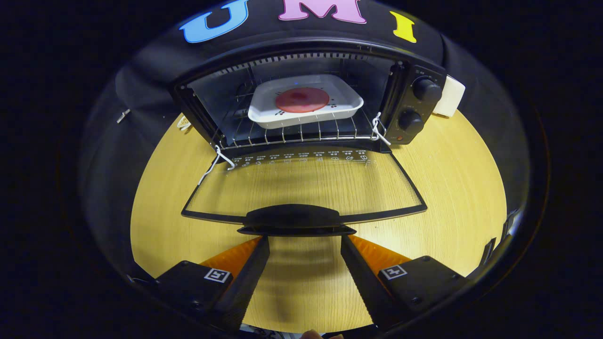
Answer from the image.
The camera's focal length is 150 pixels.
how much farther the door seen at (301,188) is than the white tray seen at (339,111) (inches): 1.5
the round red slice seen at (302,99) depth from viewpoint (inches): 8.1
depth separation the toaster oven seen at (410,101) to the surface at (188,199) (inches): 3.0
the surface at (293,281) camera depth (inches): 5.9
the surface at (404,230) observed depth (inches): 6.7
